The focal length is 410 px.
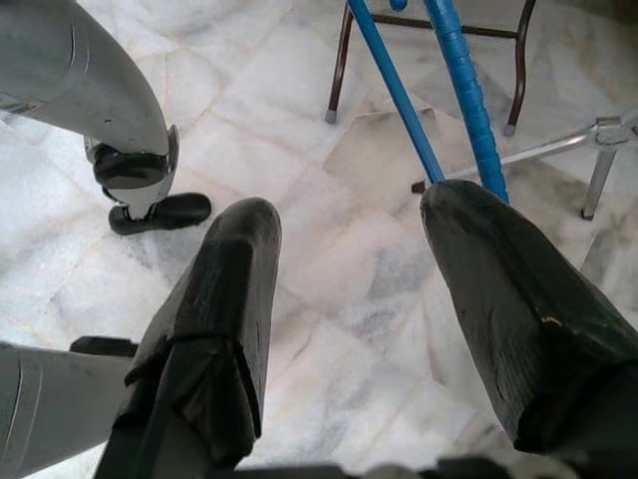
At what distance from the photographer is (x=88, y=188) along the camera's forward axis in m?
0.79

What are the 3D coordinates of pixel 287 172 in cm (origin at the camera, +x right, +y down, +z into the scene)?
(-6.4, -12.9, 87.0)

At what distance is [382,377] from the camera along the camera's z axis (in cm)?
77.9

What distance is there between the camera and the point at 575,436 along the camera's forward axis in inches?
2.84

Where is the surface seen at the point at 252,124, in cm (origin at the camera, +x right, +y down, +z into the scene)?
(-14.3, -23.8, 89.0)

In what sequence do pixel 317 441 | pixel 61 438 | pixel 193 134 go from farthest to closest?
pixel 193 134 → pixel 317 441 → pixel 61 438

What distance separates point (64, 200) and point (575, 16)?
4.704 ft

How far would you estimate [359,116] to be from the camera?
3.104 feet

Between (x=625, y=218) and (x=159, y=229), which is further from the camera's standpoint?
(x=625, y=218)

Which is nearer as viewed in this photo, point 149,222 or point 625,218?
point 149,222

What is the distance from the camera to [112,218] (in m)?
0.74

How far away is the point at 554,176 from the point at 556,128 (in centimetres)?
14.2

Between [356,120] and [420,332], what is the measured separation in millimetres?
495

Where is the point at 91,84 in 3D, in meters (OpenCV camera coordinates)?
(-0.171, -0.112, 0.304)

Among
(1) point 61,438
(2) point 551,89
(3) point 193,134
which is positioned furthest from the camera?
(2) point 551,89

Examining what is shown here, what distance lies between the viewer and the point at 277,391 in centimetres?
73.7

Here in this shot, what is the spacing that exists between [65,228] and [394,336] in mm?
669

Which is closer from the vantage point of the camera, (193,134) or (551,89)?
(193,134)

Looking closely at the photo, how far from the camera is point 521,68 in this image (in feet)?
3.07

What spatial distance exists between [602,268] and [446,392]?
19.81 inches

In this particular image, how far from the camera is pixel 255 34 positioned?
96.3cm

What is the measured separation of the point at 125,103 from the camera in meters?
0.35

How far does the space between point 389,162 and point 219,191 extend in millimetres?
384
